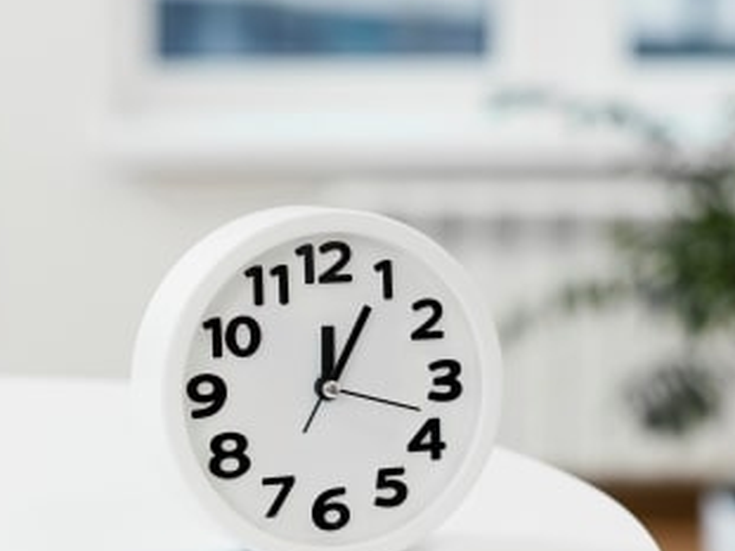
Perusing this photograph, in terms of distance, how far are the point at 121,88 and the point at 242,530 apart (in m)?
2.41

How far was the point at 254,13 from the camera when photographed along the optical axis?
3362 mm

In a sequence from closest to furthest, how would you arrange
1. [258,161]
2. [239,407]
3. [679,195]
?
1. [239,407]
2. [679,195]
3. [258,161]

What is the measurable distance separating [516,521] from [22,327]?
2.27 meters

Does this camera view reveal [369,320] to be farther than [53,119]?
No

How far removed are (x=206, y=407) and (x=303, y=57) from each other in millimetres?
2575

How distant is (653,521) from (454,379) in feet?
8.10

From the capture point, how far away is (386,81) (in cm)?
335

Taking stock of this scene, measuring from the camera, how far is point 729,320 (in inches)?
95.4

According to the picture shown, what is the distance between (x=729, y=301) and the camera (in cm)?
239

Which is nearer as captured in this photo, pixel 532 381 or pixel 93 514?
pixel 93 514

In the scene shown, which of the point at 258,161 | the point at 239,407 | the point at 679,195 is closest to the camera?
the point at 239,407

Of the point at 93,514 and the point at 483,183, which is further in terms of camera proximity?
the point at 483,183

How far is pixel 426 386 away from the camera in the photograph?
884mm

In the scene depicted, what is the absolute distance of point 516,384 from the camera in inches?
123

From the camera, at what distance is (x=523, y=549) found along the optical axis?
2.89ft

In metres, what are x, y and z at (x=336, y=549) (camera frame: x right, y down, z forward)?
(-0.02, 0.13, 0.85)

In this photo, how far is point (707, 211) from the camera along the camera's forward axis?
242 centimetres

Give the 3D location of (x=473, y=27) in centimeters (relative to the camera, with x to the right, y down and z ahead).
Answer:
(21, -48, 341)

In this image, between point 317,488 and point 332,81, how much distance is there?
253cm

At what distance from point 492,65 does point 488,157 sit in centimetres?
32

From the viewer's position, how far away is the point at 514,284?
10.1 ft

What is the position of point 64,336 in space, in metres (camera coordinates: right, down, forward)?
(-0.53, 0.11, 3.10)
